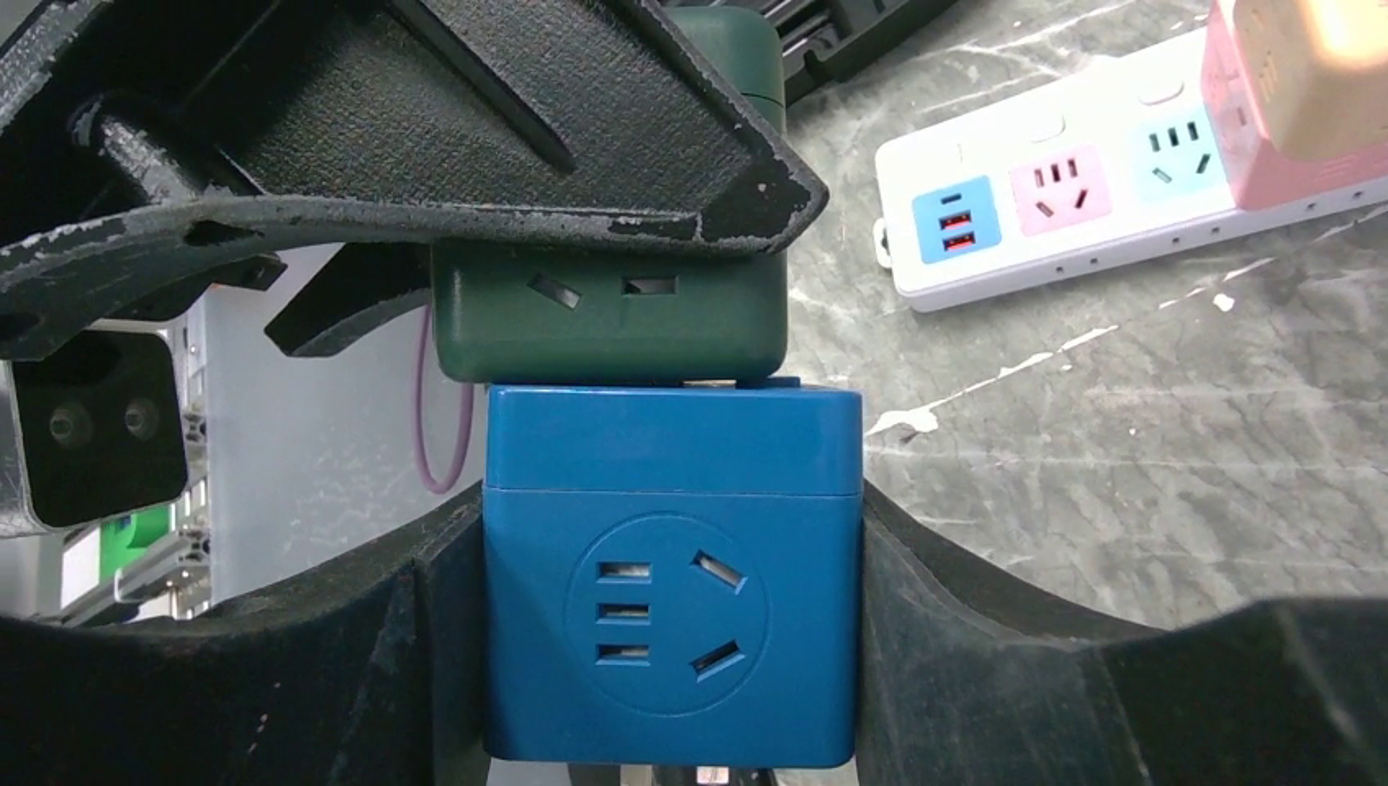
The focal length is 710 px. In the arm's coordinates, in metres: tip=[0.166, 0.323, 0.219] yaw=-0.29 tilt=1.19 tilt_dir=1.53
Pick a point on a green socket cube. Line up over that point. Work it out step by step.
Green socket cube: pixel (575, 318)
Where the gripper would land: (679, 478)
Gap right in the picture ≈ 0.013 m (measured in the arm's xy plane; from this camera angle, the point appears left of the landing spot)
Gap up in the picture ≈ 0.019 m
Picture right, in the arm's axes = (cos(yaw), sin(yaw)) = (cos(-0.29), sin(-0.29)) = (0.958, -0.286)
Picture up, in the arm's axes = (-sin(yaw), cos(yaw)) = (0.286, 0.958)
Move = gap right · picture right + gap up · picture up = 0.013 · (0.958, -0.286) + 0.019 · (0.286, 0.958) = (0.018, 0.014) m
New position = tip + move = (0.166, 0.323) + (0.018, 0.014) = (0.184, 0.337) m
Length of the move = √(0.018² + 0.014²) = 0.023 m
Already lined up (within 0.02 m)? 0.023 ≥ 0.02, so no
